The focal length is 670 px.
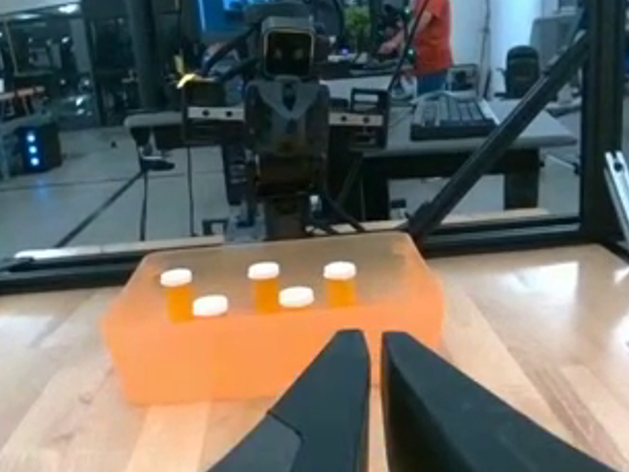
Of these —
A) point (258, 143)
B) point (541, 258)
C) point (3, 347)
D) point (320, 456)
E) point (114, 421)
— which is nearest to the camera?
point (320, 456)

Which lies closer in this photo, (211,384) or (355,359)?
(355,359)

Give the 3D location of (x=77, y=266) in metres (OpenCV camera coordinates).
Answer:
(-0.279, 0.037, 0.783)

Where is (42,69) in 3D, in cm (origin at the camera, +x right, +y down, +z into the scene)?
(-208.5, -127.6, 511.6)

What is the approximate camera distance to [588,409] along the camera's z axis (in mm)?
442

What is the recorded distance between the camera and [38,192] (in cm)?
515.5

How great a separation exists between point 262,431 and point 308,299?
438 mm

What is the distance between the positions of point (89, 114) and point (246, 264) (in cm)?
499.0

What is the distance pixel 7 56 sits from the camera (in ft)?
16.685

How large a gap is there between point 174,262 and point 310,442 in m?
0.567

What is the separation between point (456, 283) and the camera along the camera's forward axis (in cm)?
68.4

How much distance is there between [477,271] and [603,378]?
9.66 inches

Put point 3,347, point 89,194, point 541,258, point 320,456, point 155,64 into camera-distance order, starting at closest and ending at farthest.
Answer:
point 320,456 < point 3,347 < point 541,258 < point 155,64 < point 89,194

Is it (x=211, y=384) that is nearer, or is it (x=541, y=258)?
(x=211, y=384)

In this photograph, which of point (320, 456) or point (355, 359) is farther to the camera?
point (355, 359)

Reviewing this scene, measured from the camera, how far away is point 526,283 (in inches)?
26.30

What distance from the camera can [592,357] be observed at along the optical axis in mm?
507

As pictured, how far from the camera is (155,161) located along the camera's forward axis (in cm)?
127.2

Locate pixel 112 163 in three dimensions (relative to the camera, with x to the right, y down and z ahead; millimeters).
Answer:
(-1595, -567, 5276)

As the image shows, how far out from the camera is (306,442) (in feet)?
0.223

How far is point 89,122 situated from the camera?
17.149 feet

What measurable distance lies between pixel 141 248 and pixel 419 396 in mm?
799

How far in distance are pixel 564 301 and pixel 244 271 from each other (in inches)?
11.66
